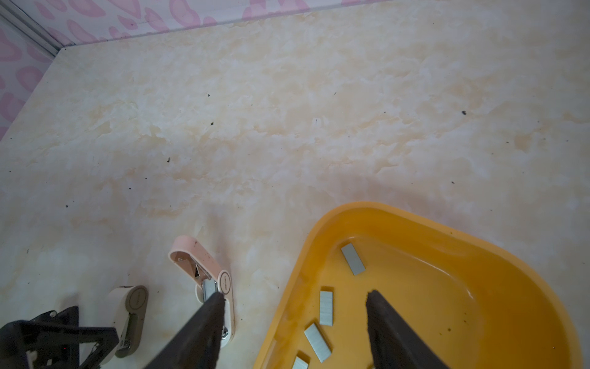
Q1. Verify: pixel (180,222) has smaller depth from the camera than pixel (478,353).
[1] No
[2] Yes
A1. [1] No

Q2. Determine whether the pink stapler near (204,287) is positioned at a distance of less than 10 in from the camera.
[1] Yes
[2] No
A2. [1] Yes

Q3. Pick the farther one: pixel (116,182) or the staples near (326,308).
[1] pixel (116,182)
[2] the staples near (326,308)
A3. [1] pixel (116,182)

